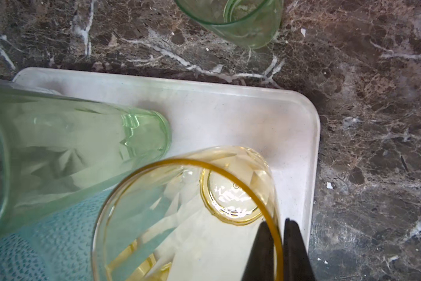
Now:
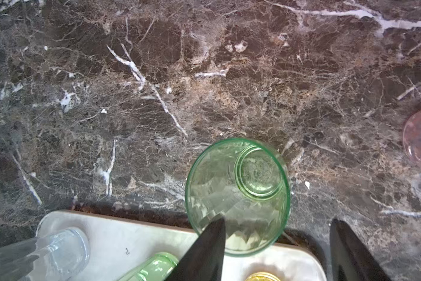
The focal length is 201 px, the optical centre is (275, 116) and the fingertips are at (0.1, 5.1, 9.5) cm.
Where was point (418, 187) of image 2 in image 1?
out of view
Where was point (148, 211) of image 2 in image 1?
[131, 70]
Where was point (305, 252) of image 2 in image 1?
[298, 95]
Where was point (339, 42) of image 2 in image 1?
out of view
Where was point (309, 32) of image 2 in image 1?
out of view
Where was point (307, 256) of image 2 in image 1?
[300, 97]
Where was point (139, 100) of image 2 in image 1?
out of view
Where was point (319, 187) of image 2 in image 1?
[316, 34]
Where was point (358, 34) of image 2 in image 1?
out of view
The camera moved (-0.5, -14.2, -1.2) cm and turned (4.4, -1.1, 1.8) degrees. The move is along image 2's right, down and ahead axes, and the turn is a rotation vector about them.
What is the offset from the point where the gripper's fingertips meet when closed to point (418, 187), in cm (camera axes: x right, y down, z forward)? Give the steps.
Same point in image 1: out of view, so can't triangulate
Estimated depth ≈ 21.6 cm
Right of the camera ≈ 15.4 cm
Down from the camera ≈ 7.2 cm
Offset = (right, down, depth) − fingertips = (15.4, 7.2, 21.6) − (0.1, 5.1, 9.5) = (15.3, 2.1, 12.1) cm
Would the fingertips close on that exact spot? no
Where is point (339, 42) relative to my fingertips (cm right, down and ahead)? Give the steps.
Same point in image 1: out of view, so can't triangulate
Estimated depth ≈ 23.3 cm
Right of the camera ≈ 7.5 cm
Down from the camera ≈ -8.0 cm
Offset = (right, down, depth) − fingertips = (7.5, -8.0, 23.3) − (0.1, 5.1, 9.5) = (7.4, -13.1, 13.8) cm
Would the fingertips close on that exact spot? no
